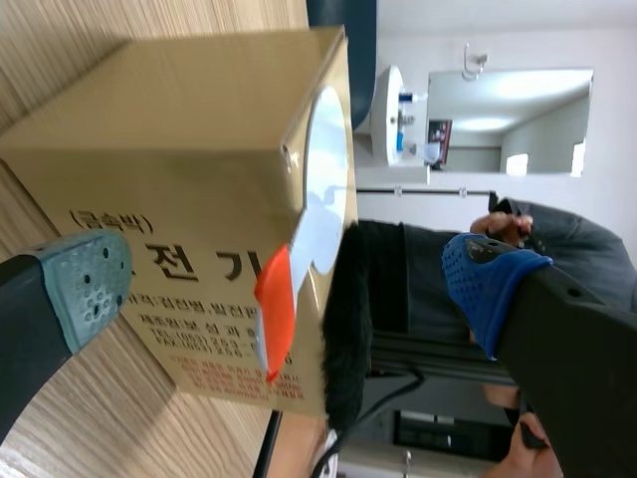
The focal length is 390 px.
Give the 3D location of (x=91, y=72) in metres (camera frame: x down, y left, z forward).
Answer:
(-0.068, 0.096, 0.158)

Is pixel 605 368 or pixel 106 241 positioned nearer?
pixel 605 368

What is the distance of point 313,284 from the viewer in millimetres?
136

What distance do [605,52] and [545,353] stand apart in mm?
2621

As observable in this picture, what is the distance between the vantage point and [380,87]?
6.884ft

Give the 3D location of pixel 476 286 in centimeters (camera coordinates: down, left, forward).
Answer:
(1.2, -3.8, 9.7)

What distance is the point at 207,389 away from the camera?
0.221 meters

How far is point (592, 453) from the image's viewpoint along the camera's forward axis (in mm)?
65

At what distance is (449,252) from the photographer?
0.111 metres

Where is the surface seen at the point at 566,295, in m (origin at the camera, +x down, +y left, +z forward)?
(0.011, -0.046, 0.073)

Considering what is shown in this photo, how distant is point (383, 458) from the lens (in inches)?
88.77

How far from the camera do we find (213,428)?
290mm

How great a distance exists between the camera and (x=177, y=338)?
0.598 ft

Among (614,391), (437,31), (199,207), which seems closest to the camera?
(614,391)

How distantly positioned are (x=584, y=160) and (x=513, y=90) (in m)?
0.575

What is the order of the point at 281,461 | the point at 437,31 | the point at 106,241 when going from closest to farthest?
the point at 106,241 < the point at 281,461 < the point at 437,31

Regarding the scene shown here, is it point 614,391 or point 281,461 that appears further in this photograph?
point 281,461

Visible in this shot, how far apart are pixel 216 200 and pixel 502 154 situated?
270.6 cm

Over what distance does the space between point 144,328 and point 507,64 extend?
8.162ft

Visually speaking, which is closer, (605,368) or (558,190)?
(605,368)

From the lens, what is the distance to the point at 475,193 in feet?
5.785

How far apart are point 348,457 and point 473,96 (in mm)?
2288

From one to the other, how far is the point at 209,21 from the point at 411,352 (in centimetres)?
71.2
